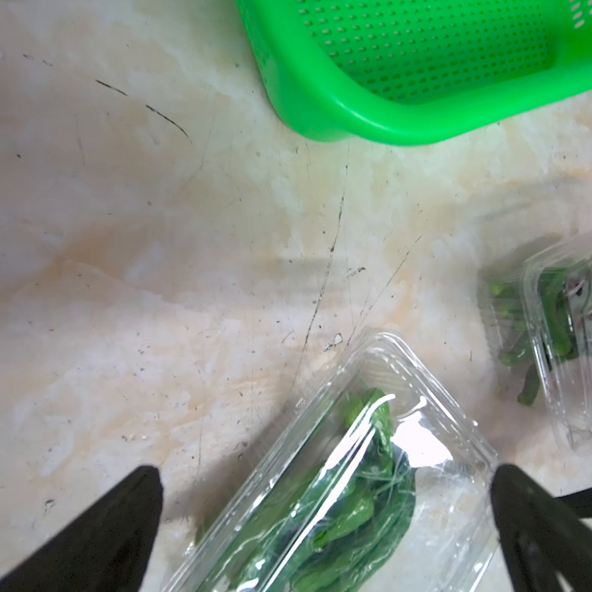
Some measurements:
the green basket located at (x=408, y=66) approach-axis distance ahead of gripper: 23.4 centimetres
the green basket left/right of gripper: Right
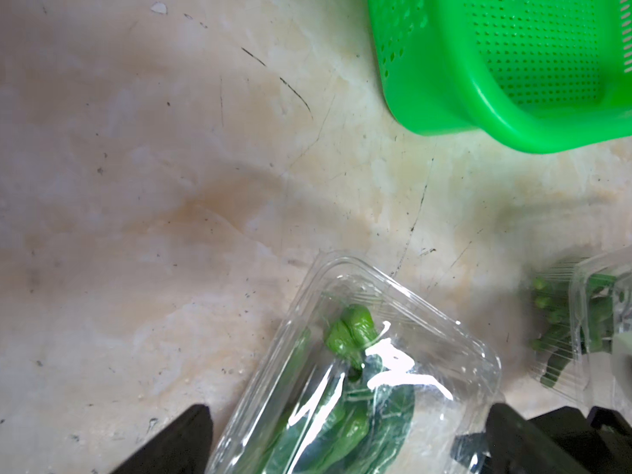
the green basket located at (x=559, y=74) approach-axis distance ahead of gripper: 26.9 centimetres
the green basket left/right of gripper: Right
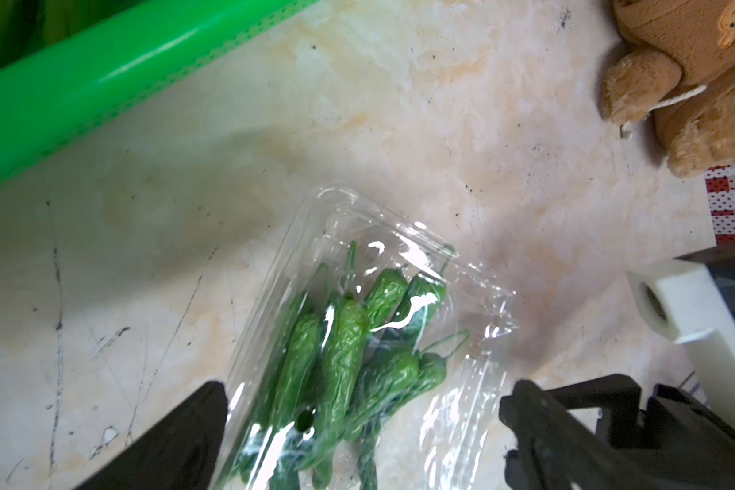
the green basket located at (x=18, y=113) approach-axis distance ahead of gripper: 0.7 centimetres
the green basket left/right of gripper: Left
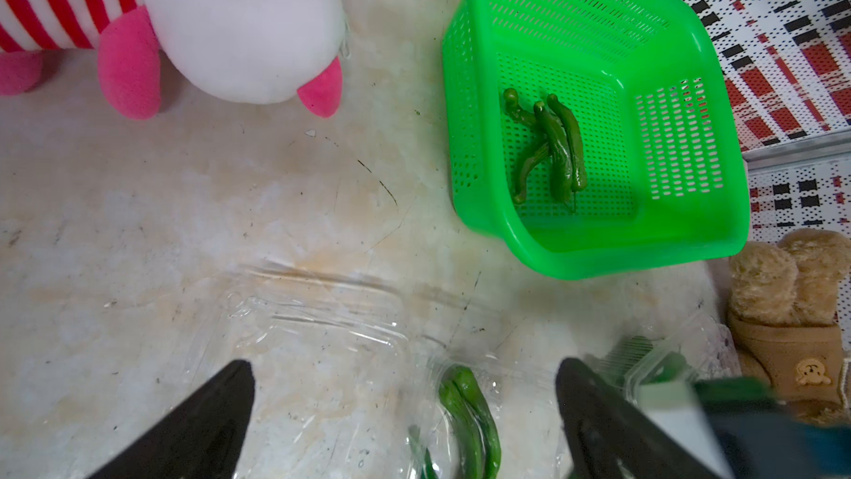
the green basket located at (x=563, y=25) approach-axis distance ahead of gripper: 32.8 centimetres
the green basket left/right of gripper: Right
